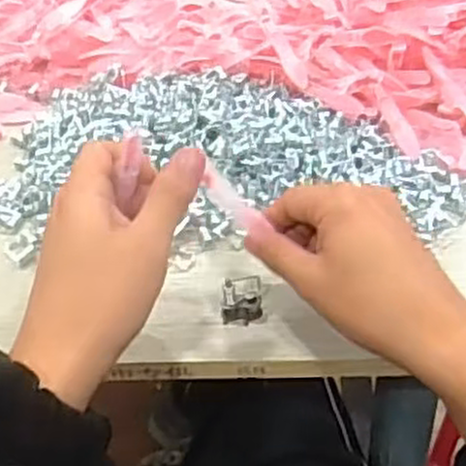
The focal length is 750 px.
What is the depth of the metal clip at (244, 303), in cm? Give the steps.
Endpoints: (241, 277), (242, 325)
True size ≈ 2.8 cm
Apparent size = √((242 − 241)² + (325 − 277)²) = 48 px
Distance = focal length × true size ÷ apparent size = 750 × 2.8 ÷ 48 = 43.8 cm
